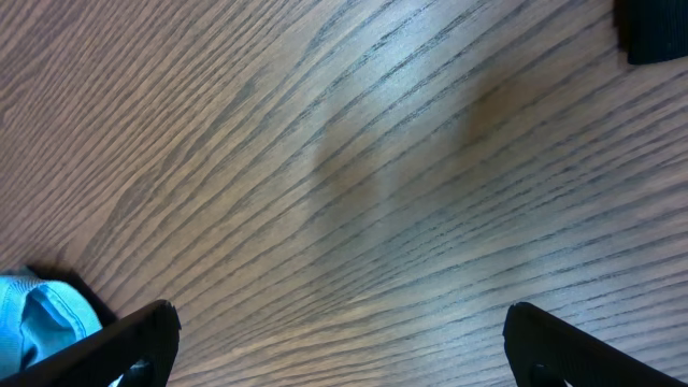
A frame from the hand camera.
Query: how much do we translate the arm in the plane perpendicular to the gripper's axis to target the T-shirt at pixel 38,321
Result: 212 mm to the left, 111 mm down
Query: How far forward is the T-shirt at pixel 38,321, measured from the fingertips along where the gripper points?
Result: ~108 mm
